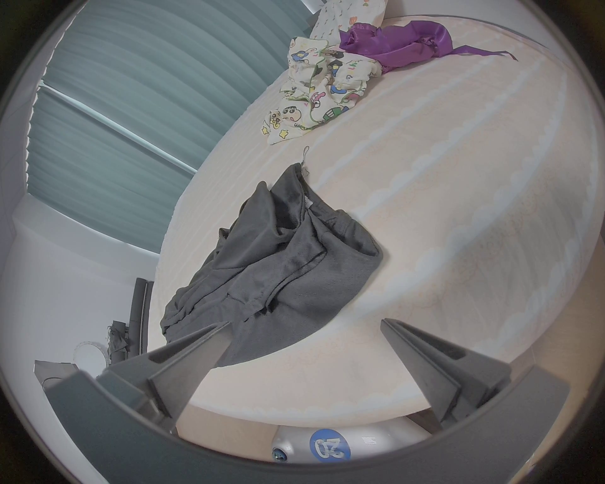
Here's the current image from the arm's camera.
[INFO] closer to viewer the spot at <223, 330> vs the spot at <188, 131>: The spot at <223, 330>.
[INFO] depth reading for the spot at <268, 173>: 29 centimeters.
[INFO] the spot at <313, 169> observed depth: 22 centimeters.
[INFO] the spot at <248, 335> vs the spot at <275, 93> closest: The spot at <248, 335>.
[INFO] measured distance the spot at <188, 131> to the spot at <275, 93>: 104 centimeters.
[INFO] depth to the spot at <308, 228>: 16 centimeters.
